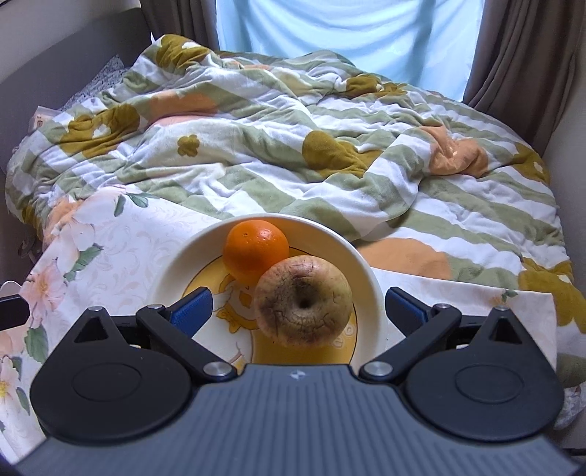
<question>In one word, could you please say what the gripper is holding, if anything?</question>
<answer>Nothing</answer>
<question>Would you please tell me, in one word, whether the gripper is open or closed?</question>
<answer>Open</answer>
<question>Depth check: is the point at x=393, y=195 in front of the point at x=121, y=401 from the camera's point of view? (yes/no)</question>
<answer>no</answer>
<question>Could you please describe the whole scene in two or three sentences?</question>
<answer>A round, pale bowl with a yellow patterned inside holds an orange fruit and a larger brownish, wrinkled fruit. It sits on a floral cloth in front of a rumpled blanket patterned in green, white, yellow and orange, with a curtained window behind. A dark gripper with blue parts on its fingers reaches in from the bottom of the view.</answer>
